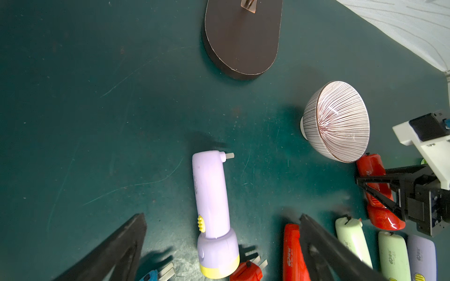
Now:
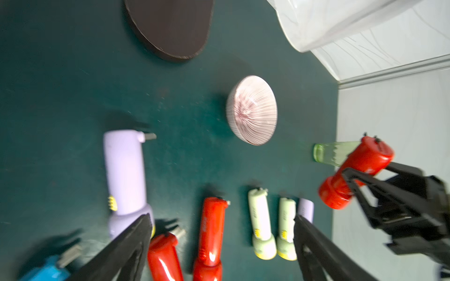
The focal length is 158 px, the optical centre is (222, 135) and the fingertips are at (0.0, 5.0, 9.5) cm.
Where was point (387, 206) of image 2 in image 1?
out of view
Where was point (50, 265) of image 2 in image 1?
[153, 280]
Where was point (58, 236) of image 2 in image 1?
[156, 252]
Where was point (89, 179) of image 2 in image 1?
[179, 198]
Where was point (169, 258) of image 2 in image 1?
out of view
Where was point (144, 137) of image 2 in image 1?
[225, 157]
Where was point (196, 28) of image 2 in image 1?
[266, 44]
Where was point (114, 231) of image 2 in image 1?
[203, 254]
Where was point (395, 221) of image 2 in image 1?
out of view
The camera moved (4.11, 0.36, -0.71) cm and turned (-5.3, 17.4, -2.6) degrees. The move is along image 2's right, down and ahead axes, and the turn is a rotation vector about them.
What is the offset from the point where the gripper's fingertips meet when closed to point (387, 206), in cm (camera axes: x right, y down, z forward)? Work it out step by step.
In image 1: out of view, so can't triangulate
Depth by eye ~ 19.5 cm
Right of the camera ~ 20.5 cm
Down from the camera ~ 8.2 cm
Offset = (right, down, depth) - fingertips = (20.5, 8.2, 19.5) - (0.0, 5.0, 9.5) = (20.5, 3.2, 10.0) cm
Between the fingers? no
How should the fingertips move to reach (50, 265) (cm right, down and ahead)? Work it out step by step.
In image 1: (153, 280)
Lens distortion: small
With the camera's turn undone = (153, 280) rotated by (5.3, -17.4, 2.6) degrees = (87, 276)
Shift in x = 87 - 50 = 37 px
Pixels from centre = 87 - 222 = -135 px
Depth = (focal length * move right - pixels from centre * move ahead) / shift = (158 * 4.11 - (-135) * (-0.71)) / 37 = (649.38 - 95.85) / 37 = 553.53 / 37 = 15.0 cm
Right of the camera ~ -16.4 cm
Down from the camera ~ 11.6 cm
Offset = (right, down, depth) - fingertips = (-16.4, 11.6, 15.0) - (0.0, 5.0, 9.5) = (-16.4, 6.6, 5.5) cm
Between the fingers? no
